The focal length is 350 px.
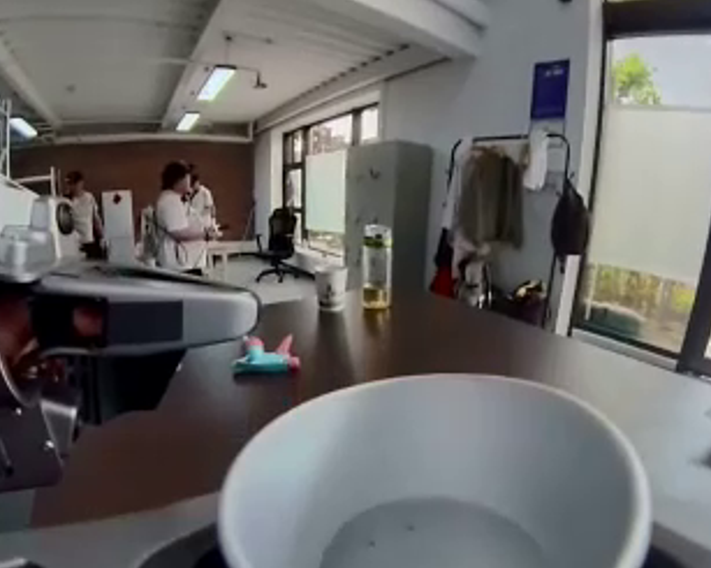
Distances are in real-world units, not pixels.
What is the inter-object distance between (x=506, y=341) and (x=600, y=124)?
2.477 m

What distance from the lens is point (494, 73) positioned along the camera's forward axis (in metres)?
2.482

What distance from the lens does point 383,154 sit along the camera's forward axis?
10.383ft

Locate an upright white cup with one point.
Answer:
(436,534)

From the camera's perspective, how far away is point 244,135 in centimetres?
662.5

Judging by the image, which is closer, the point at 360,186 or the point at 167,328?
the point at 167,328

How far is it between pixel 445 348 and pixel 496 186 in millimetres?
2141

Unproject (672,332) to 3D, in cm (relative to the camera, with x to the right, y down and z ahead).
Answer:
(218.6, 31.1, 177.9)

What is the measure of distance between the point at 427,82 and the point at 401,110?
423 mm

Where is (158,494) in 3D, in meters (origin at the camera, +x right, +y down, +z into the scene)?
(-0.178, 0.174, 0.263)

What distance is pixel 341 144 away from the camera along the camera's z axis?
5022 mm

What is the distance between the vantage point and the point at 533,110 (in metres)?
2.238

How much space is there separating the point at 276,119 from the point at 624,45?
210.25 inches

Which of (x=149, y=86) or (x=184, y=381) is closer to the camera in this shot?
(x=184, y=381)

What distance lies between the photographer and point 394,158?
302.5 centimetres

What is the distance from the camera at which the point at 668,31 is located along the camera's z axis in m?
1.482

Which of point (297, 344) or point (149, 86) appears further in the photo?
point (149, 86)

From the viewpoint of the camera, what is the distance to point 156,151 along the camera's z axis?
6015 millimetres
